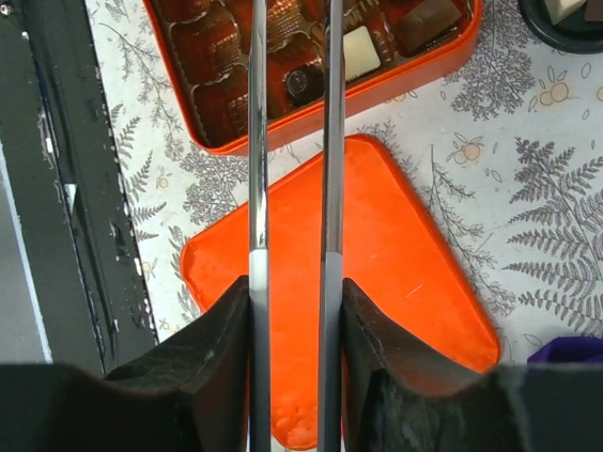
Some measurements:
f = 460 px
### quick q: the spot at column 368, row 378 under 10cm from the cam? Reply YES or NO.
YES

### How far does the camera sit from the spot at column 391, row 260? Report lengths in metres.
0.315m

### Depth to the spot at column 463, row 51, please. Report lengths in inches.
10.2in

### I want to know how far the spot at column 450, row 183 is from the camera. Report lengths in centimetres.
30.4cm

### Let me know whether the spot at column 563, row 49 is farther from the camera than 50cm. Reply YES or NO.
NO

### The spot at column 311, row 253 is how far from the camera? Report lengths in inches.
13.1in

